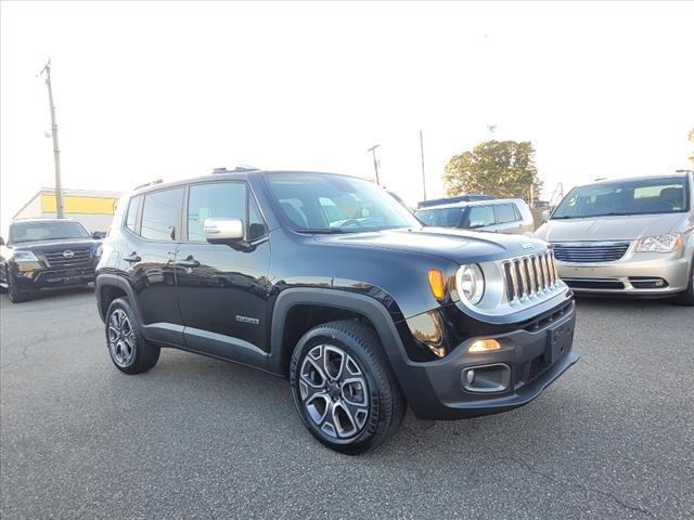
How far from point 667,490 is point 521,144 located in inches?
1446

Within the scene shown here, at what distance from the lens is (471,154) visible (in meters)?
36.4

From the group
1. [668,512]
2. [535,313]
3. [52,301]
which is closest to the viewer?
[668,512]

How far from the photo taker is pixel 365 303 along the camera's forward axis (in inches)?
95.6

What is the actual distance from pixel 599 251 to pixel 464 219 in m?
3.58

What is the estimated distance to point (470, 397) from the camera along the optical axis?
2.30m

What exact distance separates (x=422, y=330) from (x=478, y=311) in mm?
309

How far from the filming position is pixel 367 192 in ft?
12.6

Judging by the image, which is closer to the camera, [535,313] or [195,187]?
[535,313]

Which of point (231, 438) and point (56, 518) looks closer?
point (56, 518)

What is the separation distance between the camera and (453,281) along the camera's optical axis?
2.28 meters

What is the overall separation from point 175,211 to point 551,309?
2.95m

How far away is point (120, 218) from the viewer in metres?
4.51

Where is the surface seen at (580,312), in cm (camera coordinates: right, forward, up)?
(293, 568, -66)

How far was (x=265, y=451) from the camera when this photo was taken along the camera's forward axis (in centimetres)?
280

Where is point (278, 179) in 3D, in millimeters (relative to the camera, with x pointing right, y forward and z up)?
(-503, 3307, 590)

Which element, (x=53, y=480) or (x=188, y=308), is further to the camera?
(x=188, y=308)

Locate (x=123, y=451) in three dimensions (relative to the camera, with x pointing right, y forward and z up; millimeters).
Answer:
(-1460, 2951, -1248)

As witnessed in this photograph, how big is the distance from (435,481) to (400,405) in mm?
414

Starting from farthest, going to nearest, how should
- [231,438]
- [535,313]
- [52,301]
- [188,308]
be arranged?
[52,301], [188,308], [231,438], [535,313]

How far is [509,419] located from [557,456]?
0.47 metres

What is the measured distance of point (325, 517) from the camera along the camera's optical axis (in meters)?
2.17

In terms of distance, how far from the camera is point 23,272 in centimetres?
963
